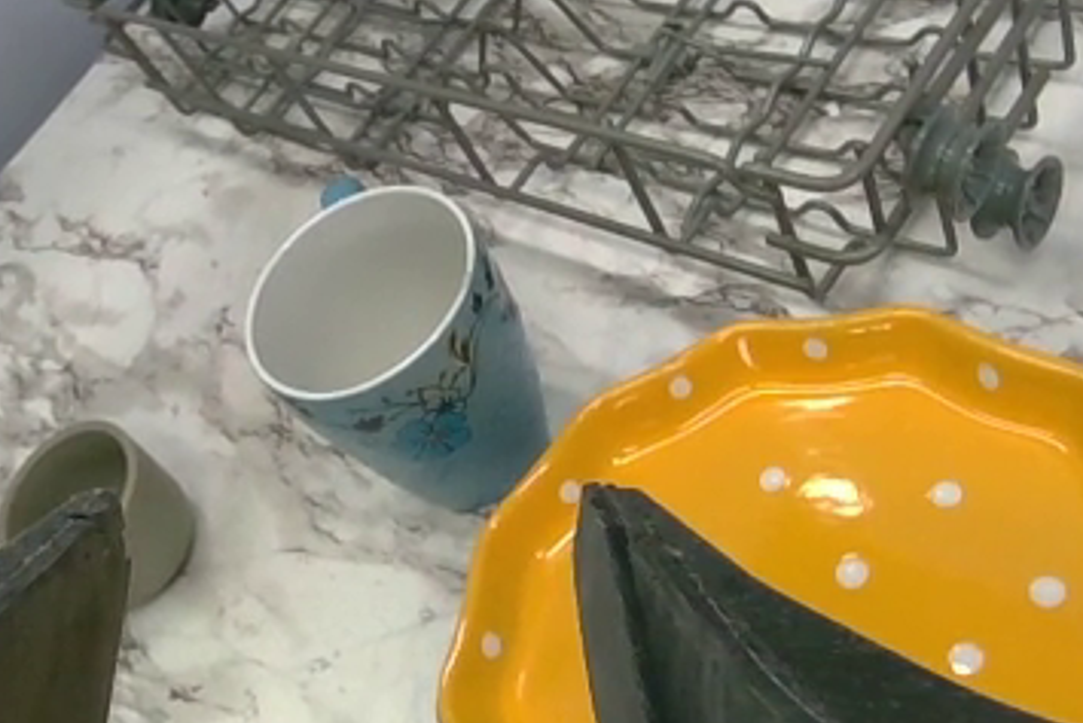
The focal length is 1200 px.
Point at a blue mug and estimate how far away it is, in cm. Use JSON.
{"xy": [382, 324], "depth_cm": 42.9}
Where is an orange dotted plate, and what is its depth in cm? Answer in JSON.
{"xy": [947, 486], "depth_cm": 31.4}
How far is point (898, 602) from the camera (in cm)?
30.5
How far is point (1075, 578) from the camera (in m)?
0.287
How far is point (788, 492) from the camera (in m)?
0.335
